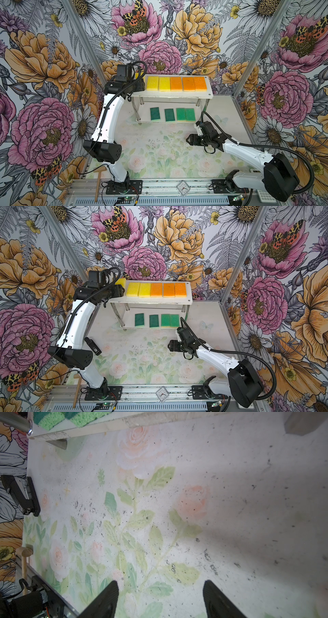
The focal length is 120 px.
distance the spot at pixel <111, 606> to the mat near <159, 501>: 13.6 centimeters
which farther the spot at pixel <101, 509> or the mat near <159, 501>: the spot at pixel <101, 509>
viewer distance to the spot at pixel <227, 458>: 14.0 centimeters
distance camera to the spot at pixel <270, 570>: 12.2 centimeters
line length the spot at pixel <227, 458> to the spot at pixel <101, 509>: 23.8 centimeters
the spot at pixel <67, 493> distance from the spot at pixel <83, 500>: 7.9 centimeters
